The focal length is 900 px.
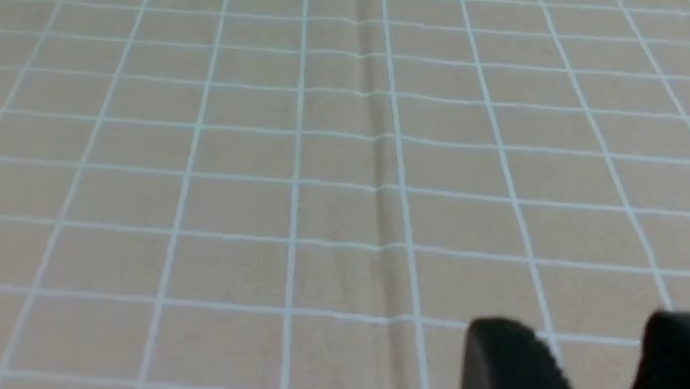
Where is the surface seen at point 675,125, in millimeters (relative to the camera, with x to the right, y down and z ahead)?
(143, -31, 409)

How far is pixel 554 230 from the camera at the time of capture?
0.348 m

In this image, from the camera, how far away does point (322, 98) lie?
0.411 m

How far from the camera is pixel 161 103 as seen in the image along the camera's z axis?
39.8 cm

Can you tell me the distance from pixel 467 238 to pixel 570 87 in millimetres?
128

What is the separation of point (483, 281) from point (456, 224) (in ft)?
0.101

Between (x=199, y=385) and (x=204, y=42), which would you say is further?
(x=204, y=42)

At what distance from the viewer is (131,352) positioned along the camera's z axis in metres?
0.283

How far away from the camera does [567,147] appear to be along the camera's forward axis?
39.2cm

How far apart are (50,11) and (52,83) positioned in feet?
0.244

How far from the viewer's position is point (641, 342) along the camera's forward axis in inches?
4.11

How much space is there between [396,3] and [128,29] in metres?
0.146

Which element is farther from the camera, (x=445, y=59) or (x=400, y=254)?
(x=445, y=59)

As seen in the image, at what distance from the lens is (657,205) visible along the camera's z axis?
364 mm

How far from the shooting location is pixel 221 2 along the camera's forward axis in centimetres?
48.1

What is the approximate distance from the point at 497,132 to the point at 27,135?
20.1cm

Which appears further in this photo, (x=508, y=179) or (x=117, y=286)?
(x=508, y=179)

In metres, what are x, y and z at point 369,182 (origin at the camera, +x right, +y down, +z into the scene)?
(0.010, -0.005, 0.364)

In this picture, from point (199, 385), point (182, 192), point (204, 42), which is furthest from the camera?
point (204, 42)

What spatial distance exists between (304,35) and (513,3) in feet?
0.396

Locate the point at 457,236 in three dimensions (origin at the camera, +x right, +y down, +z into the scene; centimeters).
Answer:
(4.1, 1.6, 34.2)

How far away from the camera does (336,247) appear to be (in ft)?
1.085

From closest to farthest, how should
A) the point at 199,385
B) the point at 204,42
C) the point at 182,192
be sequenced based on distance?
the point at 199,385 < the point at 182,192 < the point at 204,42
